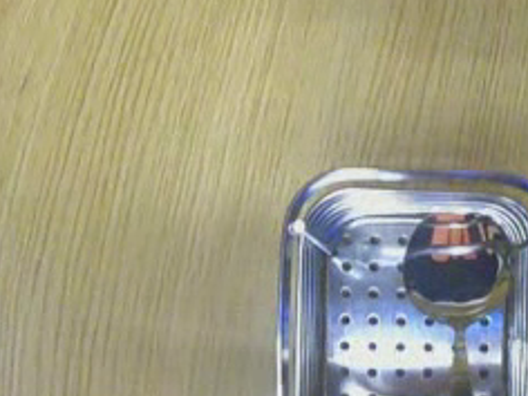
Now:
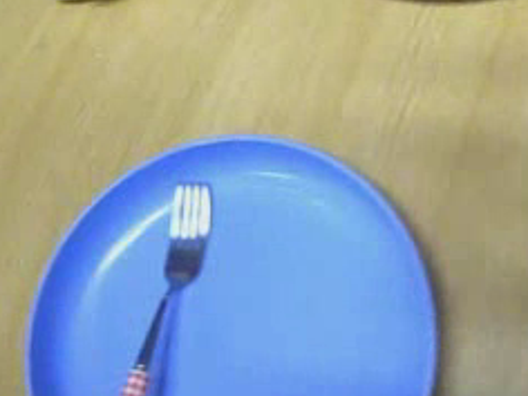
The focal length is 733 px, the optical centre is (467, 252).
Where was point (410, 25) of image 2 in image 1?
out of view
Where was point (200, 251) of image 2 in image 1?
out of view
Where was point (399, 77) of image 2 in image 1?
out of view
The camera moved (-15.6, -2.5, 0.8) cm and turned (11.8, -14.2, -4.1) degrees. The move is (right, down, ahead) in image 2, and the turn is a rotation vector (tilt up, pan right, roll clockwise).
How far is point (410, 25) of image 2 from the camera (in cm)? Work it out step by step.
In image 1: out of view, so can't triangulate
Depth by eye ≈ 38.6 cm
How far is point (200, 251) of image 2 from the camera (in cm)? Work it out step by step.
In image 1: out of view, so can't triangulate
Depth by eye ≈ 34.1 cm
